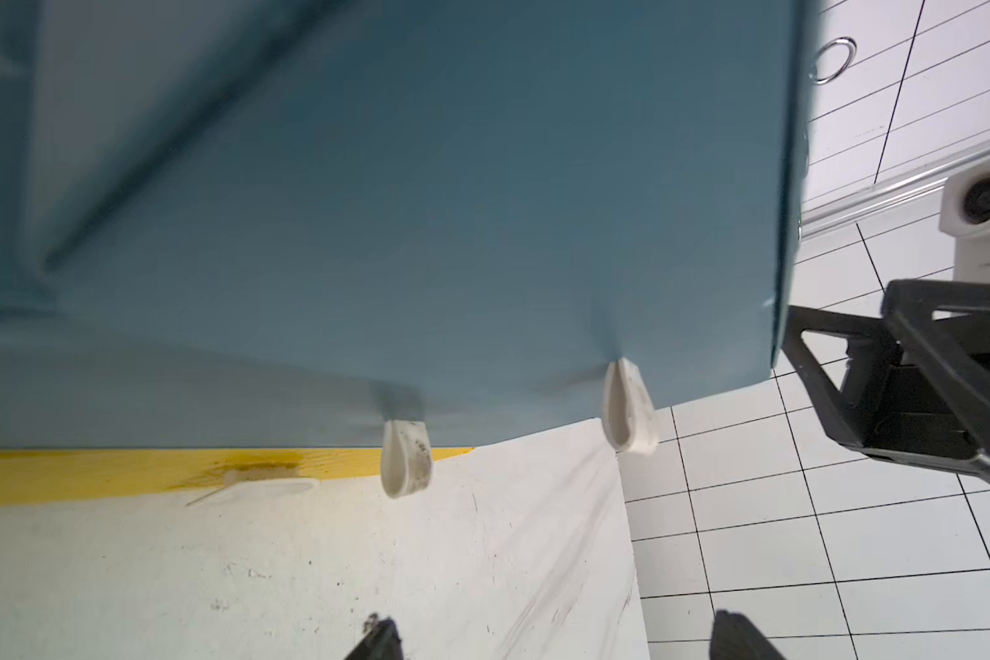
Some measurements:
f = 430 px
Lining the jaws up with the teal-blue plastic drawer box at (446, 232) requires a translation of 1 centimeter left and 8 centimeters up.
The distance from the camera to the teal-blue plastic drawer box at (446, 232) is 5 centimeters.
